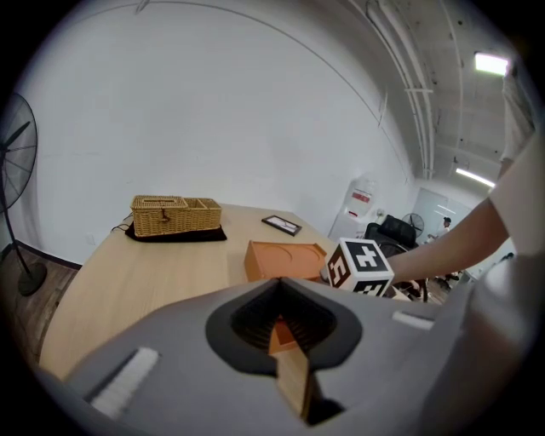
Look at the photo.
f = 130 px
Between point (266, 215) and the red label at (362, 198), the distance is 106.3 centimeters.
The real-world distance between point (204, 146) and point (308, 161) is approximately 75.2 centimeters.
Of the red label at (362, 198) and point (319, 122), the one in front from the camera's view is point (319, 122).
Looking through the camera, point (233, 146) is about 70.1 centimeters away.
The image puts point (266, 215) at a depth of 84.0 centimeters.
